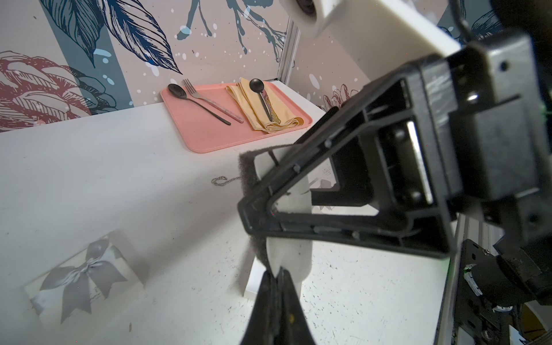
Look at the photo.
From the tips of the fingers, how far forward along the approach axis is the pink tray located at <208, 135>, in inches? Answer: 15.2
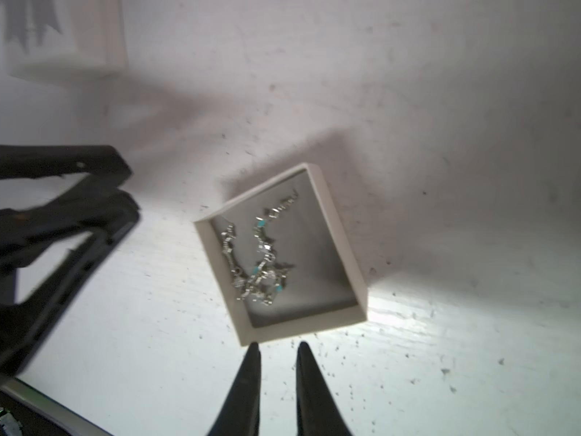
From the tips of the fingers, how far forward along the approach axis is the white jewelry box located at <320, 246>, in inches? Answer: 1.7
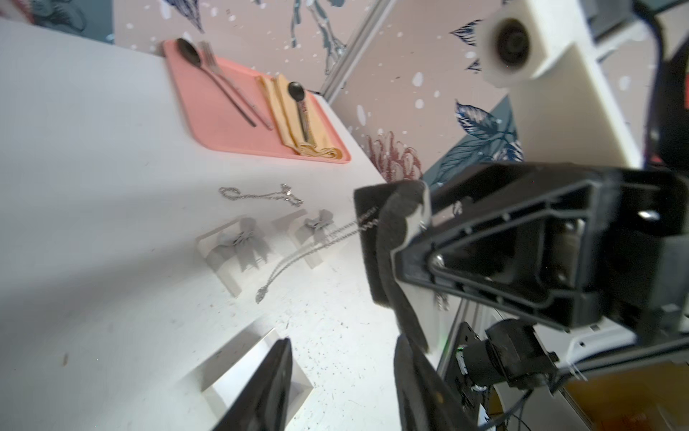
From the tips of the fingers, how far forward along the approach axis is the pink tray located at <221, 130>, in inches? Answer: 14.8
